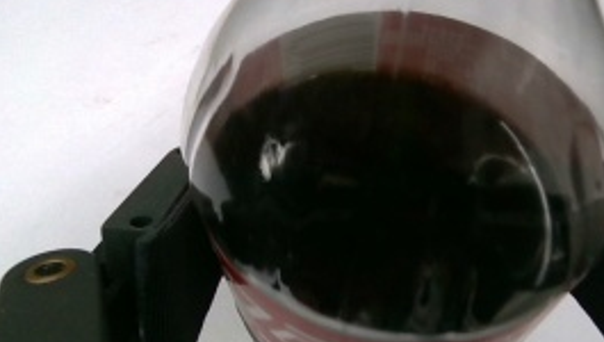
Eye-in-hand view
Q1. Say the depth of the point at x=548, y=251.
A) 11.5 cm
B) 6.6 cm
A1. B)

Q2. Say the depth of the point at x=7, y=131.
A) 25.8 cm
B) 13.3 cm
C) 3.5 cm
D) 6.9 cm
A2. A)

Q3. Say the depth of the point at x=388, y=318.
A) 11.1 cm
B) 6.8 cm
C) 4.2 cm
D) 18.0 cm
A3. B)

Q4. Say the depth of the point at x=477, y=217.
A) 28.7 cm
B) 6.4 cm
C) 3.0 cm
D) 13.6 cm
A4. B)

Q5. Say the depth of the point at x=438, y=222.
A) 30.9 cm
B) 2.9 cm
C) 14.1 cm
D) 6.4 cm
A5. D)

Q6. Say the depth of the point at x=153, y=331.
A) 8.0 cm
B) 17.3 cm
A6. A)

